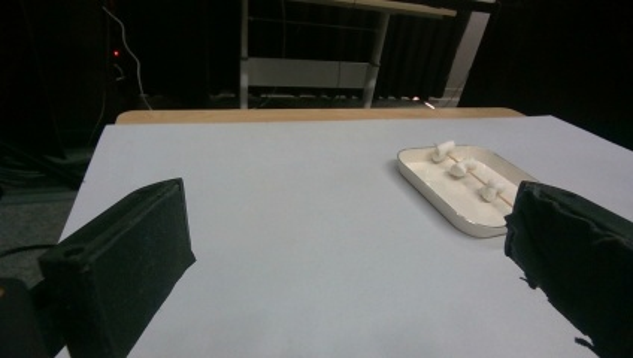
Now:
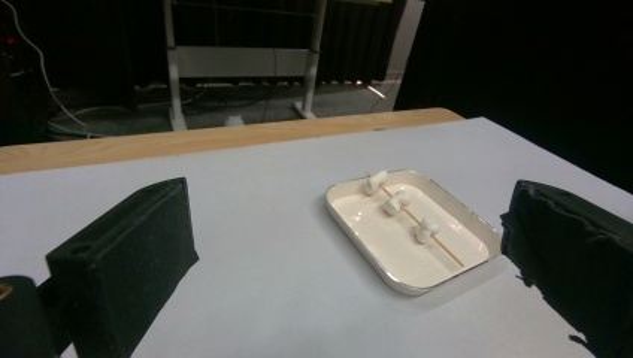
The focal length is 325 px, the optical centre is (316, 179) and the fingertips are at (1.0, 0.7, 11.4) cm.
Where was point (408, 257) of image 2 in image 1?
[474, 208]
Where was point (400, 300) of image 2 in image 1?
[468, 239]
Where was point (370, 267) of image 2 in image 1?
[439, 214]
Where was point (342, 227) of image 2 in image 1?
[412, 182]
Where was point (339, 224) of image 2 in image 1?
[409, 180]
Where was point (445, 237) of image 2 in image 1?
[510, 197]
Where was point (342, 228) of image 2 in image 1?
[412, 184]
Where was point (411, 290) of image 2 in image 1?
[479, 229]
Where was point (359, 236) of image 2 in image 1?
[430, 186]
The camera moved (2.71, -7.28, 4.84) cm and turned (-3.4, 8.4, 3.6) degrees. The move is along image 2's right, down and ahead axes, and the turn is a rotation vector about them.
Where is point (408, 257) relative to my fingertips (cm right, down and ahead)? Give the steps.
Same point in image 1: (474, 208)
Lens distortion: small
Corrected for the turn = (474, 208) rotated by (3.4, -8.4, -3.6) degrees = (419, 180)
Shift in y = 180 − 257 = -77 px
Pixels from centre = 180 − 179 = 1 px
Depth = (focal length × move down − pixels from centre × move ahead) ÷ shift = (325 × (-7.28) − 1 × 4.84) ÷ (-77) = (-2366 − 4.84) ÷ (-77) = -2370.84 ÷ (-77) = 30.8 cm
Right of the camera = (x − centre x) × depth ÷ focal length = (408 − 316) × 30.8 ÷ 325 = 8.7 cm
Down from the camera = (y − centre y) × depth ÷ focal length = (257 − 179) × 30.8 ÷ 325 = 7.4 cm
From the fingertips = (right, down, depth) − fingertips = (8.7, 7.4, 30.8) − (1.0, 0.7, 11.4) = (7.7, 6.7, 19.4) cm
If I closed now, would that point be between the fingertips? no
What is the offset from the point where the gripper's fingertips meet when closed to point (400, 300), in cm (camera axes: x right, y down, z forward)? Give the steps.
Same point in image 1: (468, 239)
Lens distortion: small
Corrected for the turn = (468, 239) rotated by (3.4, -8.4, -3.6) degrees = (415, 209)
Shift in y = 209 − 300 = -91 px
Pixels from centre = 209 − 179 = 30 px
Depth = (focal length × move down − pixels from centre × move ahead) ÷ shift = (325 × (-7.28) − 30 × 4.84) ÷ (-91) = (-2366 − 145.2) ÷ (-91) = -2511.2 ÷ (-91) = 27.6 cm
Right of the camera = (x − centre x) × depth ÷ focal length = (400 − 316) × 27.6 ÷ 325 = 7.1 cm
Down from the camera = (y − centre y) × depth ÷ focal length = (300 − 179) × 27.6 ÷ 325 = 10.3 cm
From the fingertips = (right, down, depth) − fingertips = (7.1, 10.3, 27.6) − (1.0, 0.7, 11.4) = (6.1, 9.6, 16.2) cm
If I closed now, would that point be between the fingertips? no
